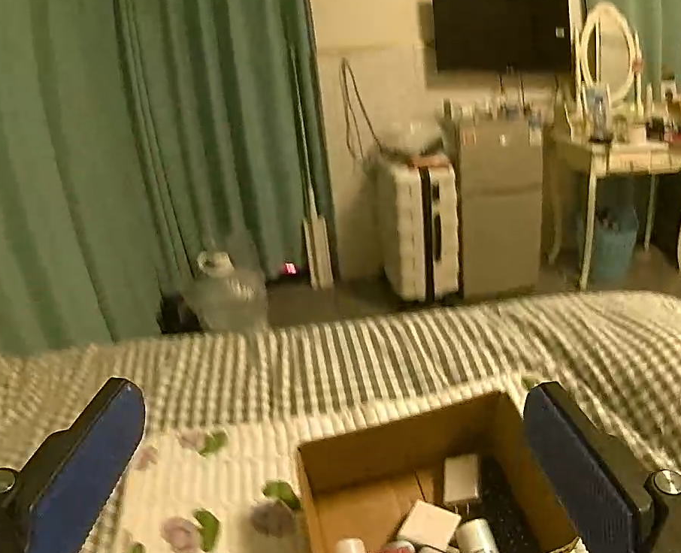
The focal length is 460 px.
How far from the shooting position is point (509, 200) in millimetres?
1917

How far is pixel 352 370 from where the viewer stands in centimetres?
64.4

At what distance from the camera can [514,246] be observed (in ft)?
6.592

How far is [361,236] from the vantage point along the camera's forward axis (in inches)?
93.70

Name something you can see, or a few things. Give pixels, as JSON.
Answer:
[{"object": "open cardboard box", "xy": [554, 552]}]

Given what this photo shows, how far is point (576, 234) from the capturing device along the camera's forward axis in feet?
7.254

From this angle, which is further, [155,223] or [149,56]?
[155,223]

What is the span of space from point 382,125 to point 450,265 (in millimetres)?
747

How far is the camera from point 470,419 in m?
0.466

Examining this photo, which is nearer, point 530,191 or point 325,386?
point 325,386

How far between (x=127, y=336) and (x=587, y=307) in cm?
169.6

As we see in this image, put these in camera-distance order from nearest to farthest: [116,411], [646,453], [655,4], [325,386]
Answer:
[116,411], [646,453], [325,386], [655,4]

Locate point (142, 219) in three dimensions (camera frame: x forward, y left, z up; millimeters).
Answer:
(2114, 972, 274)

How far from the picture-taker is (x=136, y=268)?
1.984 meters

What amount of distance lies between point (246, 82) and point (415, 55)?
32.36 inches

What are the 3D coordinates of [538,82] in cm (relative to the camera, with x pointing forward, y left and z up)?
(204.2, -101.1, 97.0)

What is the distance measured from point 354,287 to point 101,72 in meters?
1.630

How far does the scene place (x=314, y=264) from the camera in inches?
95.48
